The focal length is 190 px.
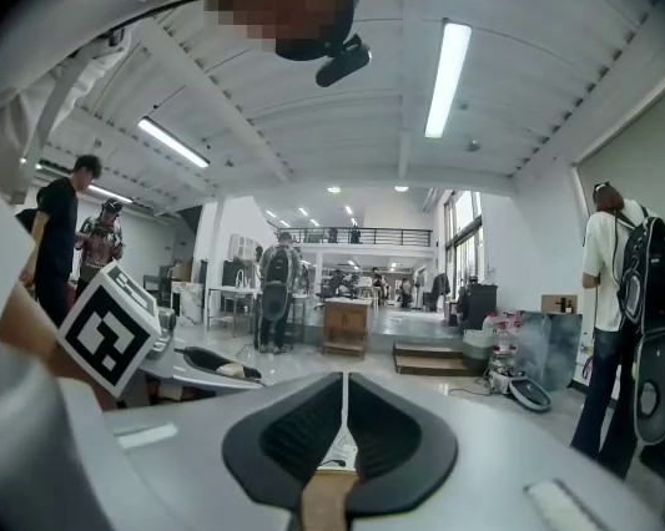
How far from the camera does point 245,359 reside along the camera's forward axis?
1965 millimetres

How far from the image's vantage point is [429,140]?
6.488 ft

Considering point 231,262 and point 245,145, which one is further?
point 231,262

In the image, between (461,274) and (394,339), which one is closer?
(394,339)

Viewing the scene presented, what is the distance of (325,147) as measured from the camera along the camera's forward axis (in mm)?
2433

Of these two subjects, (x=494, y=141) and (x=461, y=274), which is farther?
(x=461, y=274)

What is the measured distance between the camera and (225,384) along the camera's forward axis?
5.51 inches

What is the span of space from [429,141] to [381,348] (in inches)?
113.03

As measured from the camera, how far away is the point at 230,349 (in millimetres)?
2199

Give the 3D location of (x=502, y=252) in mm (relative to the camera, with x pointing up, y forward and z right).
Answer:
(289, 2578, 2937)

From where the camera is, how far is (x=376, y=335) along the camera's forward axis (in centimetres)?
254.2

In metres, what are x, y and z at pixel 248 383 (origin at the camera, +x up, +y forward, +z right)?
(-0.116, 0.161, -0.086)

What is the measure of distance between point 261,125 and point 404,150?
1780mm

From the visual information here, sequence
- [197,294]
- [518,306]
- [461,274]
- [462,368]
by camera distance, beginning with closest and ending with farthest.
1. [462,368]
2. [518,306]
3. [197,294]
4. [461,274]

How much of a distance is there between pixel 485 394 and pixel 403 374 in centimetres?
85.9

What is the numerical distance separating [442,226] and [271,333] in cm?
617.1

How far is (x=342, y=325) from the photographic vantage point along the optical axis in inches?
92.32

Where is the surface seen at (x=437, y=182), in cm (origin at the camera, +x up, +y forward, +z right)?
(126.1, 246.6, 152.6)

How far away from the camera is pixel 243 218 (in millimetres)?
4994

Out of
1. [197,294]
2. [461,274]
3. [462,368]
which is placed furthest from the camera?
[461,274]

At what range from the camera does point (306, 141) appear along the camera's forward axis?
2.325 meters

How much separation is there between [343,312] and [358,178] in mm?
1996

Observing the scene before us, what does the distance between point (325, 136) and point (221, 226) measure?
2.555 m
